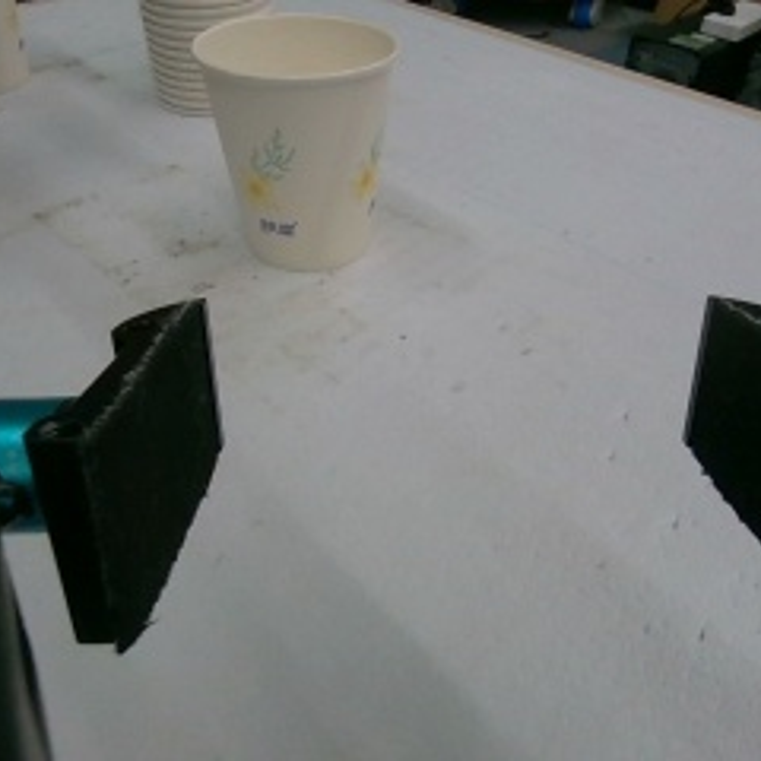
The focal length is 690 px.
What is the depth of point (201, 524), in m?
0.190
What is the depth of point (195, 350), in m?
0.108
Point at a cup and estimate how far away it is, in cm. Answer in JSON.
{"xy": [312, 52], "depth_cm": 27.1}
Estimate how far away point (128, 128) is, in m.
0.376
